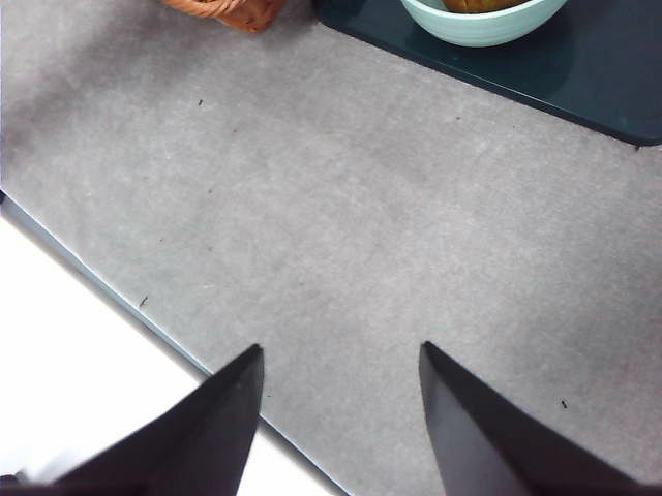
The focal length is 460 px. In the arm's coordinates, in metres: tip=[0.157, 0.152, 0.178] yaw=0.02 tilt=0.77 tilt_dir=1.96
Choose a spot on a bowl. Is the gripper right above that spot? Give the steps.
Bowl: at (482, 25)
Going straight down, the gripper lands at: (430, 386)
Error right in the picture ~ 0.048 m
Error up in the picture ~ 0.188 m
Picture right, in the arm's axes = (cos(yaw), sin(yaw)) = (cos(0.02), sin(0.02)) = (1.000, 0.020)
Picture up, in the arm's axes = (-sin(yaw), cos(yaw)) = (-0.020, 1.000)
Move = error right * picture right + error up * picture up = 0.048 * (1.000, 0.020) + 0.188 * (-0.020, 1.000) = (0.044, 0.189) m
Goal = tip + move = (0.157, 0.152) + (0.044, 0.189) = (0.201, 0.341) m
Length of the move = sqrt(0.044**2 + 0.189**2) = 0.194 m
Lined up (within 0.02 m)? 0.194 >= 0.02, so no
